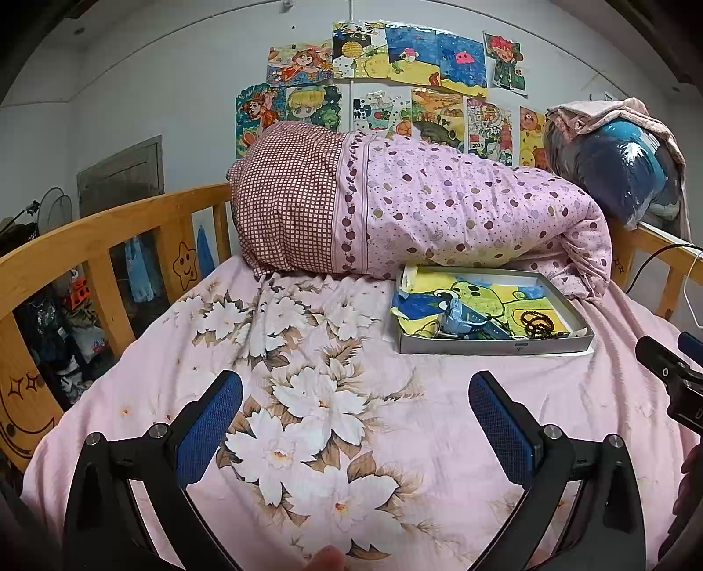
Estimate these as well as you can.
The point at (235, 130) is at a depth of 40 inches.
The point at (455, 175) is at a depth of 21 inches.
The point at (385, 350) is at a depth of 15 inches.
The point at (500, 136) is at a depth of 40 inches.
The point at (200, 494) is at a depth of 6 inches.
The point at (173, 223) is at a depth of 17 inches.
